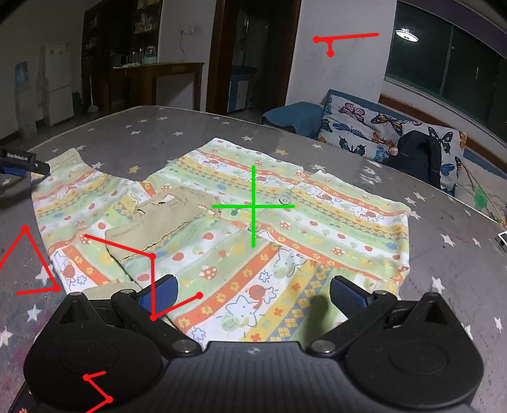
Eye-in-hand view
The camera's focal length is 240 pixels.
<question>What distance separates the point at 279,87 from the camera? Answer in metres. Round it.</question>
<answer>1.81 meters</answer>
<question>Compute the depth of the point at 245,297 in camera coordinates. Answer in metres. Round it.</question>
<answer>0.16 meters</answer>
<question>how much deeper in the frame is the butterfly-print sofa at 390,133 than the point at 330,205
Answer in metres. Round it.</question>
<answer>1.05 meters</answer>
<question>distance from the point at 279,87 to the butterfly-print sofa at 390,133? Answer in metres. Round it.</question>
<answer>1.01 meters</answer>
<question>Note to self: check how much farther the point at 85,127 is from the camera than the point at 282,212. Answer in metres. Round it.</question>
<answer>0.20 meters</answer>
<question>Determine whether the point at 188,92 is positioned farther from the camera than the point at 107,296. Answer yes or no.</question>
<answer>yes</answer>
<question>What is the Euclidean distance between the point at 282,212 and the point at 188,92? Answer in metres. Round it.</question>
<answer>2.49 meters</answer>
